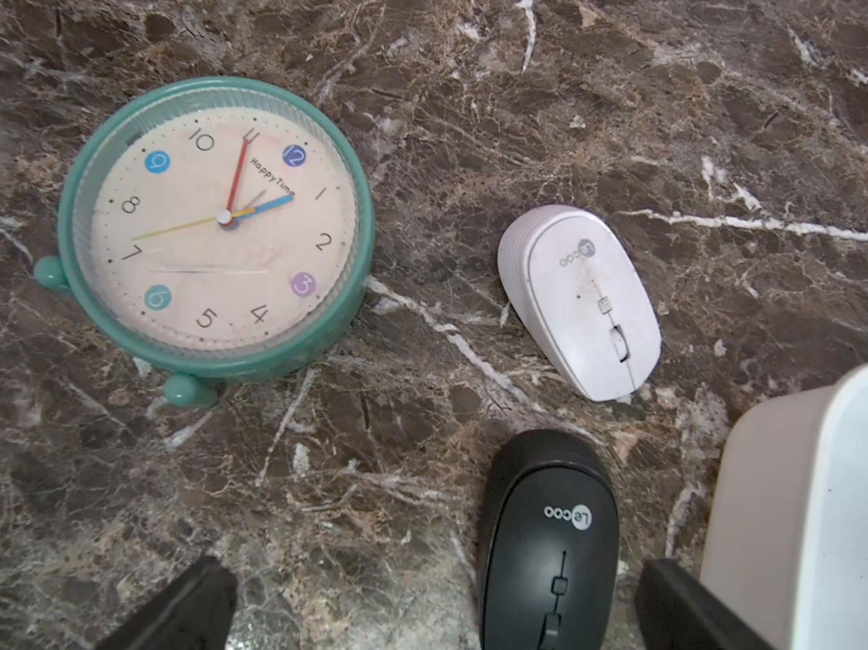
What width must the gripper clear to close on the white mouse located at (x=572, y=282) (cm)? 5.8 cm
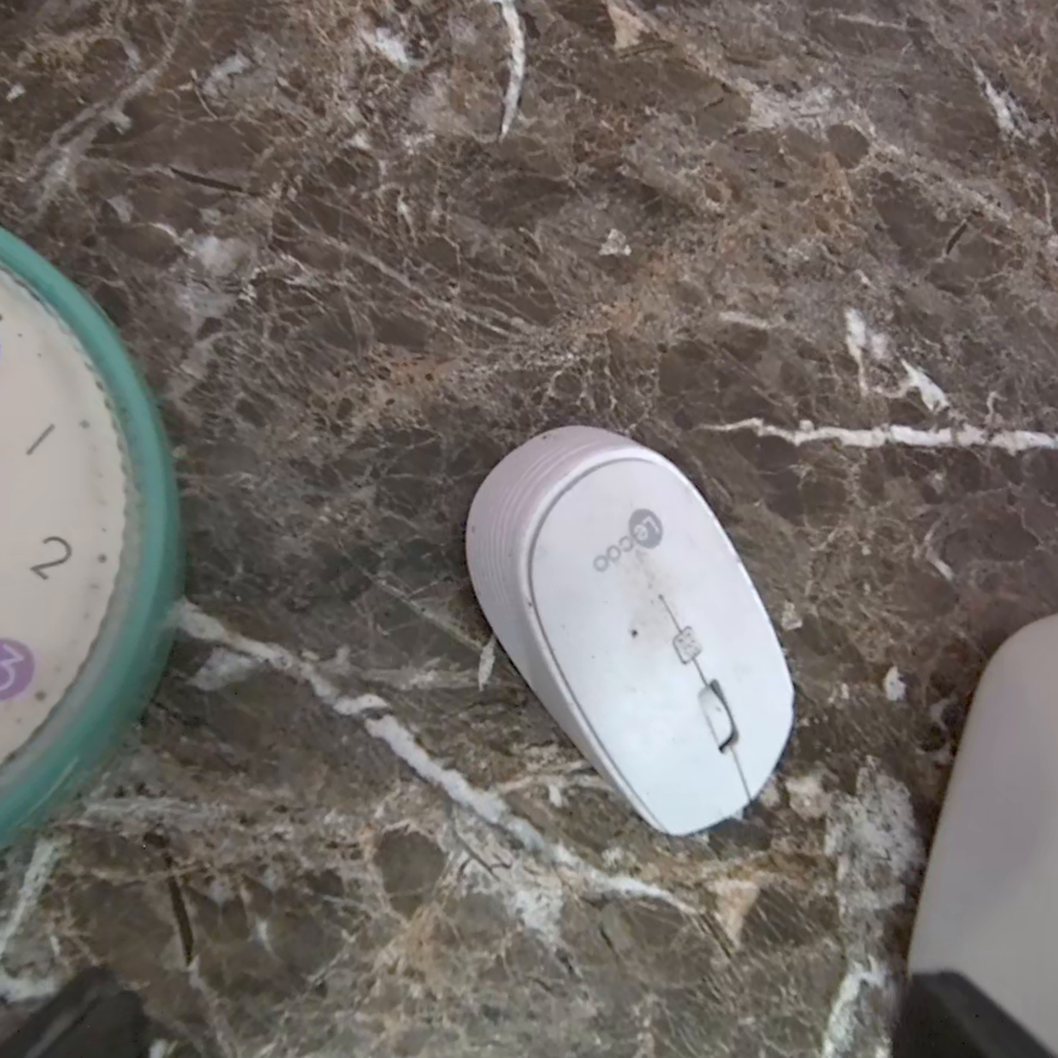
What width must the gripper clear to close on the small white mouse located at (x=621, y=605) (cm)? 5.8 cm
